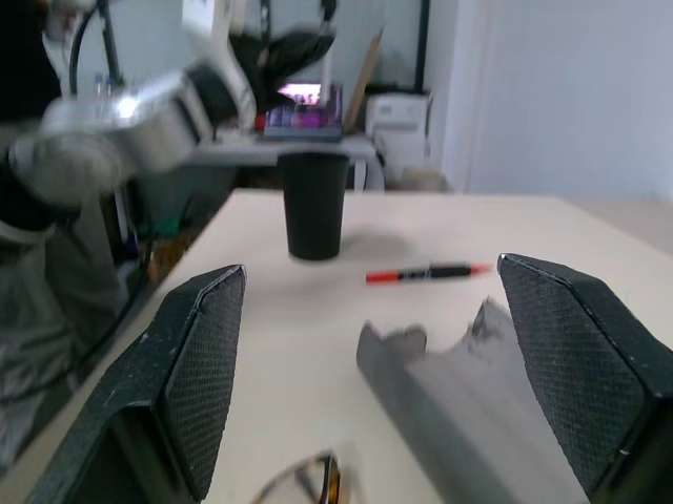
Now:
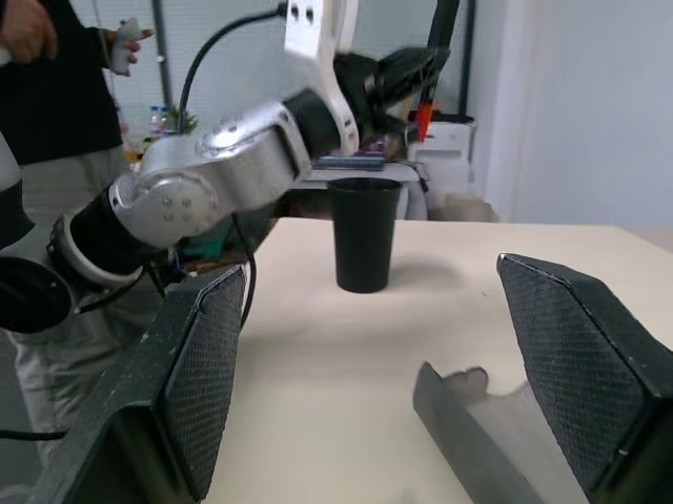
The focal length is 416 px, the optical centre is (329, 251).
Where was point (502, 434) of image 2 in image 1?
[438, 386]
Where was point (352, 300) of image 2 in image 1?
[304, 268]
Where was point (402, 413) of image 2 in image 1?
[347, 371]
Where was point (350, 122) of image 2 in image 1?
moved
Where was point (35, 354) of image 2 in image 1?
out of view
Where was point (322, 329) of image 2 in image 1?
[273, 297]
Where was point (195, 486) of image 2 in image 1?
on the gripper
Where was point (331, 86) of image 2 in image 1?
moved
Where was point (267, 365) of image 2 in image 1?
hidden
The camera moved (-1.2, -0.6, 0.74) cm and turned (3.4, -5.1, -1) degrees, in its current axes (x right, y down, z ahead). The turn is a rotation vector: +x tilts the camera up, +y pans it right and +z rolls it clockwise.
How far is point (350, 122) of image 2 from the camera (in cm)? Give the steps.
In image 1: it moved, so can't triangulate
Estimated depth ≈ 27.6 cm
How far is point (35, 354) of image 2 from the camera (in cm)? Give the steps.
In image 1: out of view, so can't triangulate
Estimated depth ≈ 86.3 cm
